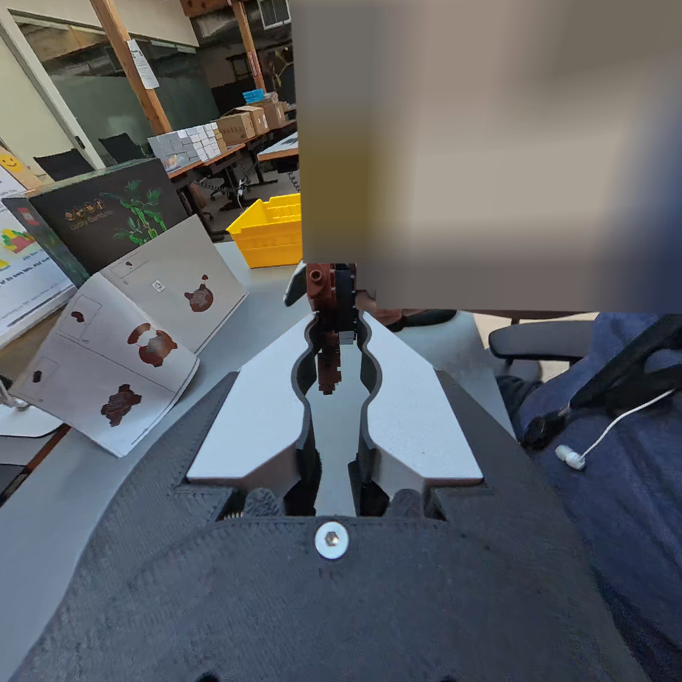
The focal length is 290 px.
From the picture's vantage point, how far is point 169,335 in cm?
43.3

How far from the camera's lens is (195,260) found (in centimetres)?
51.4

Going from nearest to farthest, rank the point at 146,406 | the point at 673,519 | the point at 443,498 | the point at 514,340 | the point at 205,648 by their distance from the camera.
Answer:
the point at 205,648
the point at 443,498
the point at 673,519
the point at 146,406
the point at 514,340

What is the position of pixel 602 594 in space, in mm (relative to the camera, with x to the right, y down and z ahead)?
(193, 187, 211)

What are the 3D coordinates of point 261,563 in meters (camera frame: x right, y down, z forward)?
(-0.013, 0.037, 0.047)

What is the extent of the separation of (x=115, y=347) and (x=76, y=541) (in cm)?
22.0

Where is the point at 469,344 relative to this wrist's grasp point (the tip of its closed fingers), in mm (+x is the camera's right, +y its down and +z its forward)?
(179, 19, 245)

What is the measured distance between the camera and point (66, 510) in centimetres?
31.9

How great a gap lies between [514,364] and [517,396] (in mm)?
881

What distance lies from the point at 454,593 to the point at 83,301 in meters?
0.492

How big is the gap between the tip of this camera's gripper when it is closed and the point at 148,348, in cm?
36.6

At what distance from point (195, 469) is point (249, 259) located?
0.679 m

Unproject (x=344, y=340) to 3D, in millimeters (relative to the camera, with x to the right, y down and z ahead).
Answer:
(2, 0, 142)

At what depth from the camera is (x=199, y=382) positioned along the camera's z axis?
17.16 inches

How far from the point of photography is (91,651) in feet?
0.129

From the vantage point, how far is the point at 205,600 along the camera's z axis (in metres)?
0.044

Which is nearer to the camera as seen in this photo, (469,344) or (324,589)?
(324,589)

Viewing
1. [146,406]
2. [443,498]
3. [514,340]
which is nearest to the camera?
[443,498]

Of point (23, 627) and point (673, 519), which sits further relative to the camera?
point (23, 627)

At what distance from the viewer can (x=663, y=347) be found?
0.194 metres

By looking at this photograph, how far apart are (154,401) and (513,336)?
1.937 feet

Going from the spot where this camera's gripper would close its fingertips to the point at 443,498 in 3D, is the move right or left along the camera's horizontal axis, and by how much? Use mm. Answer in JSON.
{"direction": "right", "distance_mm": 22}

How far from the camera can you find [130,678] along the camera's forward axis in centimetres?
3.7

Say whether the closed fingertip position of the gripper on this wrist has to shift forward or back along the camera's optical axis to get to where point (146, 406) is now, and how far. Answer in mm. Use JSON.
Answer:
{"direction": "forward", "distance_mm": 246}

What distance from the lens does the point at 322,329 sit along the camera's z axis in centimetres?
13.0

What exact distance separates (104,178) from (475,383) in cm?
55.1

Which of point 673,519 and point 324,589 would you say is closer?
point 324,589
